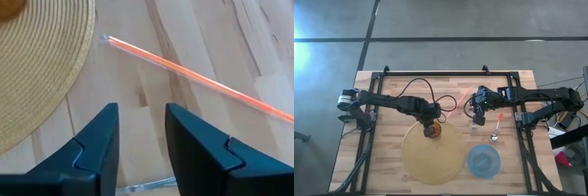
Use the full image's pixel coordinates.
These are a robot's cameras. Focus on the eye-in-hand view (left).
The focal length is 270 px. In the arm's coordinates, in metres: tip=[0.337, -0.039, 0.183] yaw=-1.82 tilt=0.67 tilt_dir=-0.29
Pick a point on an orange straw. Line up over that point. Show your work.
Orange straw: pixel (207, 82)
Spot straight below the gripper: (127, 142)
Gap right in the picture ≈ 0.094 m
Gap up in the picture ≈ 0.069 m
Picture right, in the arm's axes = (cos(yaw), sin(yaw)) = (cos(-1.82), sin(-1.82)) = (-0.247, -0.969)
Picture up, in the arm's axes = (-sin(yaw), cos(yaw)) = (0.969, -0.247)
Move = gap right × picture right + gap up × picture up = 0.094 × (-0.247, -0.969) + 0.069 × (0.969, -0.247) = (0.044, -0.108) m
Target = tip + move = (0.337, -0.039) + (0.044, -0.108) = (0.381, -0.147) m
Distance to move = √(0.044² + (-0.108)²) = 0.117 m
Lined up already (within 0.02 m)? 0.117 ≥ 0.02, so no
